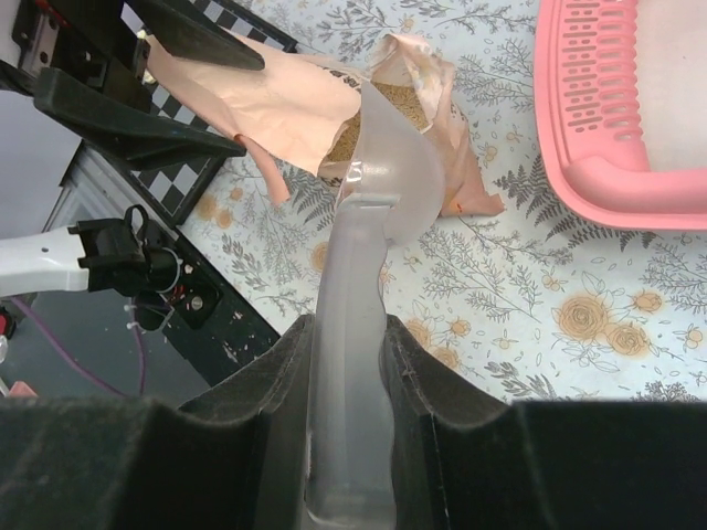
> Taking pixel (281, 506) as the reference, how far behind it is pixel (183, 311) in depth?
543 mm.
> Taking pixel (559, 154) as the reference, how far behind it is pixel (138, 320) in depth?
302 mm.
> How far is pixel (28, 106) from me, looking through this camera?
675 mm.
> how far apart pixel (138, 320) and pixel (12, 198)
333 mm.
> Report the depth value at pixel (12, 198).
734 mm.
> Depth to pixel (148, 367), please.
642 mm.
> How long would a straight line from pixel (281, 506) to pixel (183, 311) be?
590 mm.
